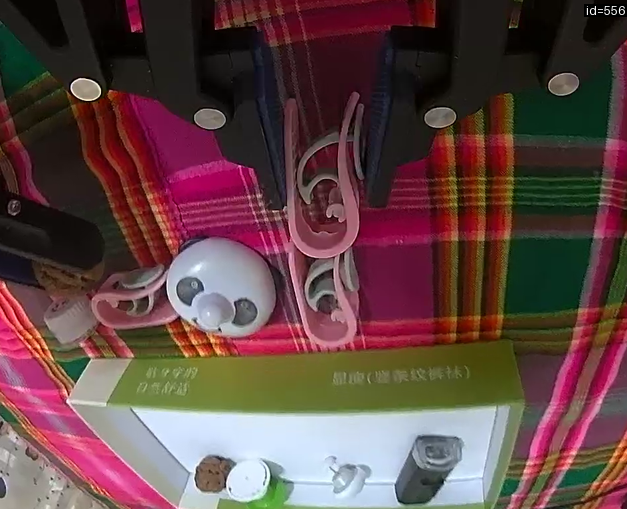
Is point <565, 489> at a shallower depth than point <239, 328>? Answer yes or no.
no
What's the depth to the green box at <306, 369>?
0.179 meters from the camera.
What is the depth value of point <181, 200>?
About 0.154 meters from the camera.
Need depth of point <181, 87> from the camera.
0.072 meters, roughly.
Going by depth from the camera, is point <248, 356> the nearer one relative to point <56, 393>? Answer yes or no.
yes
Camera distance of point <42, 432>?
Approximately 0.326 meters.
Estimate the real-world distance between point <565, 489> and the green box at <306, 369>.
0.259 meters or so.
